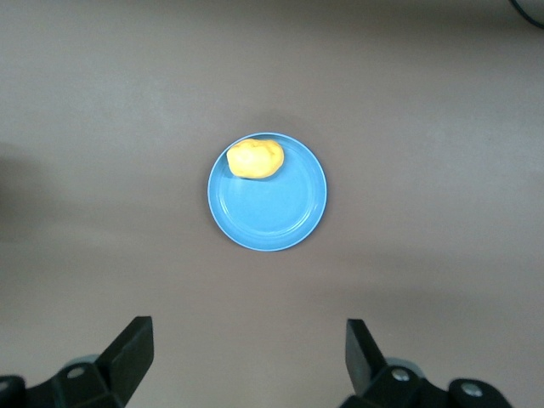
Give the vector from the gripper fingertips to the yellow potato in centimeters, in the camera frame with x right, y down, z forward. (-2.1, -13.4, 34.6)
